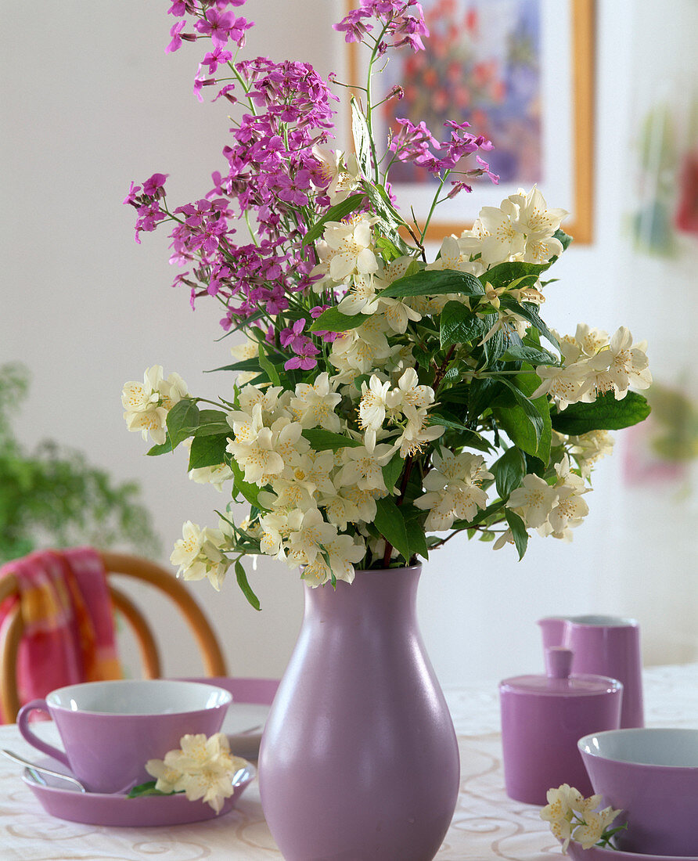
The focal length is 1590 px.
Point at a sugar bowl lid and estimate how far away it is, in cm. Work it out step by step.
Position in the image: (560, 679)
Edges: (500, 682), (620, 682)
Apparent size = 620 - 500 = 120 px
Physical size ≈ 8.6 cm
Depth = focal length * physical size / apparent size = 1590 * 8.6 / 120 = 114.0 cm
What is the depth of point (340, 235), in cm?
92.1
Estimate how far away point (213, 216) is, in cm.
96.5
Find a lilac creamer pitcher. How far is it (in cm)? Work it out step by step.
Position in the image: (603, 654)
Edges: (561, 616), (644, 725)
Apparent size = sqrt((644 - 561)^2 + (725 - 616)^2) = 137 px
Physical size ≈ 10.8 cm
Depth = focal length * physical size / apparent size = 1590 * 10.8 / 137 = 125.3 cm
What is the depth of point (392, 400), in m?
0.891
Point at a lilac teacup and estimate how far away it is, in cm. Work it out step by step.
Position in the image: (124, 725)
Edges: (29, 742), (227, 706)
Apparent size = sqrt((227 - 29)^2 + (742 - 706)^2) = 201 px
Physical size ≈ 13.9 cm
Depth = focal length * physical size / apparent size = 1590 * 13.9 / 201 = 110.0 cm
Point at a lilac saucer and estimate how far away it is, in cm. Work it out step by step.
Position in the image: (128, 806)
Edges: (39, 801), (235, 804)
Apparent size = sqrt((235 - 39)^2 + (804 - 801)^2) = 196 px
Physical size ≈ 13.3 cm
Depth = focal length * physical size / apparent size = 1590 * 13.3 / 196 = 107.9 cm
